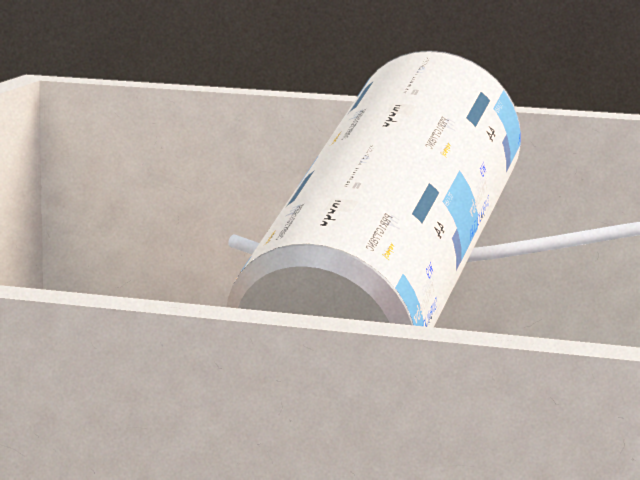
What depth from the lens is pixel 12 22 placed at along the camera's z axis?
128.3 centimetres

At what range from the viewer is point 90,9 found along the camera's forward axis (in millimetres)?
1295

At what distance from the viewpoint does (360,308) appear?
608mm

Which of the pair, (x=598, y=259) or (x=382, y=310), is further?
(x=598, y=259)

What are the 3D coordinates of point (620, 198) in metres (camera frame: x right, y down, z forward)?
(0.100, -0.014, 0.775)

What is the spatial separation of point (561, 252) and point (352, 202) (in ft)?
0.570

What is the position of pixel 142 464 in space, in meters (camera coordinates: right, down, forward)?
(-0.040, 0.051, 0.525)

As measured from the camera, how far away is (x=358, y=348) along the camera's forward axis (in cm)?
50.2

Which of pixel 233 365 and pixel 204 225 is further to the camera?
pixel 204 225

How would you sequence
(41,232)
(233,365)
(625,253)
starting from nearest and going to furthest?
(233,365) → (625,253) → (41,232)

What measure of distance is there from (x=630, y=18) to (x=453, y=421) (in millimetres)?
928

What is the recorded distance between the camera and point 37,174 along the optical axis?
841mm

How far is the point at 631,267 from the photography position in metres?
0.778

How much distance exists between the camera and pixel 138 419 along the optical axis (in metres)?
0.523

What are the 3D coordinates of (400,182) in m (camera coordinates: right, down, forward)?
(0.022, -0.016, 0.642)

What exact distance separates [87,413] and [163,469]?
2.2 cm

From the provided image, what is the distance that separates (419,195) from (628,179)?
0.494 feet

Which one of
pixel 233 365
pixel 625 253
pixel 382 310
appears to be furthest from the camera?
pixel 625 253

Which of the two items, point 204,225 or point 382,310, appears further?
point 204,225

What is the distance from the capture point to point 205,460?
52.0cm

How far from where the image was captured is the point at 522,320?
795mm

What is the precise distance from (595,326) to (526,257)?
0.033m

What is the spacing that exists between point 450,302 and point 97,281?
13.4cm
